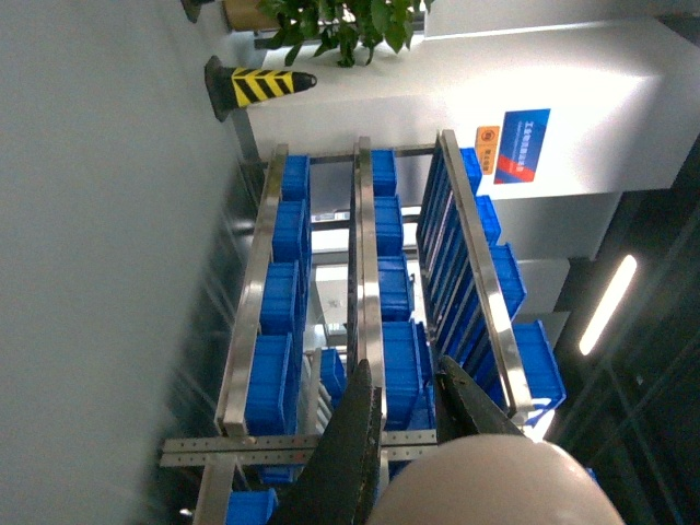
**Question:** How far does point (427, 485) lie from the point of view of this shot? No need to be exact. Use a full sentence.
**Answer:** Point (427, 485) appears at a camera distance of 3 inches.

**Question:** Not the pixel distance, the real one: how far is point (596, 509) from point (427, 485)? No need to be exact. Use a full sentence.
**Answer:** The actual distance between point (596, 509) and point (427, 485) is close to 1 inch.

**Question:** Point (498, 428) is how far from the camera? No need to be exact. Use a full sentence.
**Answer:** The camera depth at point (498, 428) is 3 inches.

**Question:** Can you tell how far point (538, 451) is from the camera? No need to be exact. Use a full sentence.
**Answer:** Point (538, 451) sits 3 inches from the camera.

